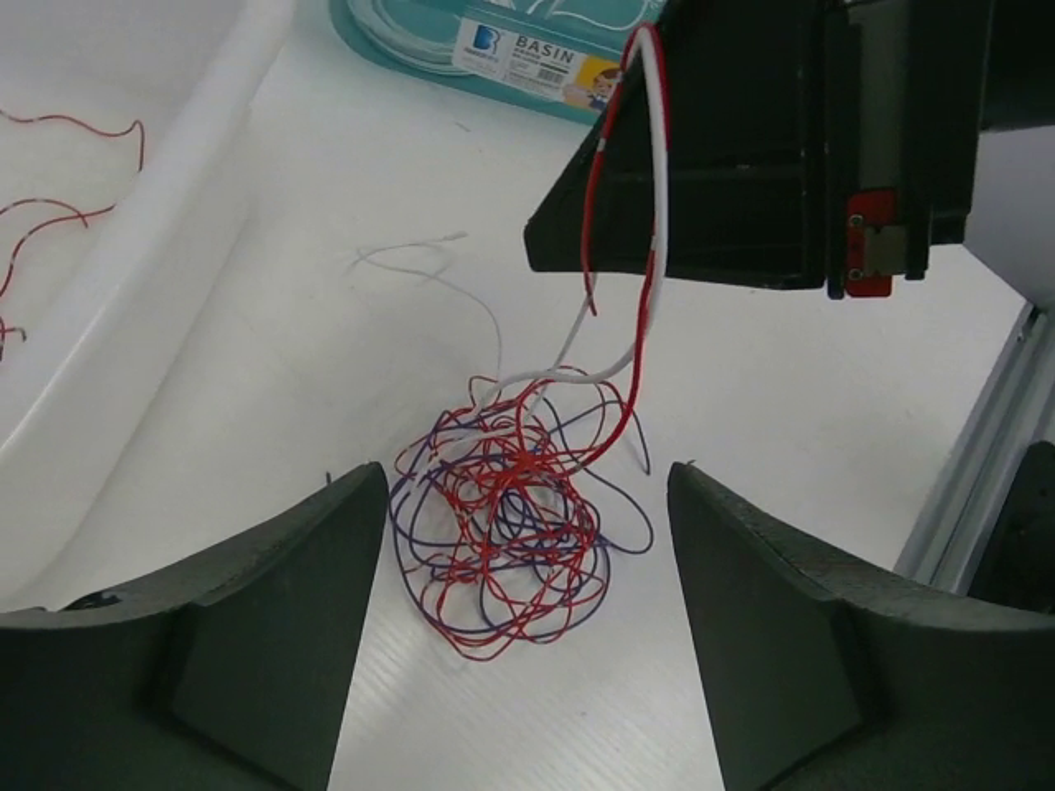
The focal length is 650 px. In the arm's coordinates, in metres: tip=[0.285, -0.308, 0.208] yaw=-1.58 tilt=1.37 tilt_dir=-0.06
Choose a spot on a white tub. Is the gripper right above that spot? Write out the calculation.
White tub: pixel (177, 65)
Going straight down, the gripper lands at: (432, 614)
Error right in the picture ≈ -0.186 m
Error up in the picture ≈ 0.320 m
Picture right, in the arm's axes = (cos(yaw), sin(yaw)) = (cos(-1.58), sin(-1.58)) = (-0.009, -1.000)
Picture up, in the arm's axes = (-sin(yaw), cos(yaw)) = (1.000, -0.009)
Move = error right × picture right + error up × picture up = -0.186 × (-0.009, -1.000) + 0.320 × (1.000, -0.009) = (0.322, 0.183) m
New position = tip + move = (0.285, -0.308) + (0.322, 0.183) = (0.607, -0.125) m
Length of the move = √(0.322² + 0.183²) = 0.370 m
Lined up (within 0.02 m)? 0.370 ≥ 0.02, so no
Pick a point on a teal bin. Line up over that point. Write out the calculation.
Teal bin: pixel (544, 56)
Going straight down, the gripper lands at: (432, 614)
Error right in the picture ≈ 0.043 m
Error up in the picture ≈ 0.347 m
Picture right, in the arm's axes = (cos(yaw), sin(yaw)) = (cos(-1.58), sin(-1.58)) = (-0.009, -1.000)
Picture up, in the arm's axes = (-sin(yaw), cos(yaw)) = (1.000, -0.009)
Move = error right × picture right + error up × picture up = 0.043 × (-0.009, -1.000) + 0.347 × (1.000, -0.009) = (0.347, -0.046) m
New position = tip + move = (0.285, -0.308) + (0.347, -0.046) = (0.632, -0.354) m
Length of the move = √(0.347² + (-0.046)²) = 0.350 m
Lined up to begin with (within 0.02 m)? 0.350 ≥ 0.02, so no
